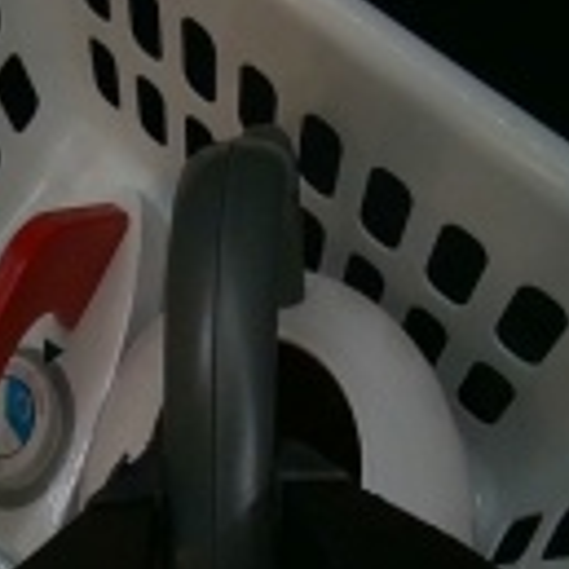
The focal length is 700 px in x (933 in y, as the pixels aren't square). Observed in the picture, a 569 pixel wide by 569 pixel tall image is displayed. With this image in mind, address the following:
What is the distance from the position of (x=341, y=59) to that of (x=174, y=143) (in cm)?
10.2

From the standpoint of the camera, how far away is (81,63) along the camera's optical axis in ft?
0.933

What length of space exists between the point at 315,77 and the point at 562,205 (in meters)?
0.072

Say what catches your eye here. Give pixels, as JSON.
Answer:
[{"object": "kettle", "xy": [408, 408]}]

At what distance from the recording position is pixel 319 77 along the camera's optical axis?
0.210m

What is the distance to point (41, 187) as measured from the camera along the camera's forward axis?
30.0 centimetres

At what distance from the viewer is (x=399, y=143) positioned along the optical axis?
207mm

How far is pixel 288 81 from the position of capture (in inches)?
8.63

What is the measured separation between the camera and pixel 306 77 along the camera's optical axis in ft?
0.701

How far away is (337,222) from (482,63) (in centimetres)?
13.6

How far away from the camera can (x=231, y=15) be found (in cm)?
21.7

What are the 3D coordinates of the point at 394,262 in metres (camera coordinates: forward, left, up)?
(0.238, -0.036, 0.005)

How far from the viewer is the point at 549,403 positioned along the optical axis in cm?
23.6

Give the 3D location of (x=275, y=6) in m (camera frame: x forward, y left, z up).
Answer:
(0.205, 0.003, 0.059)

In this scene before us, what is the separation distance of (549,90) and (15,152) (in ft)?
0.781
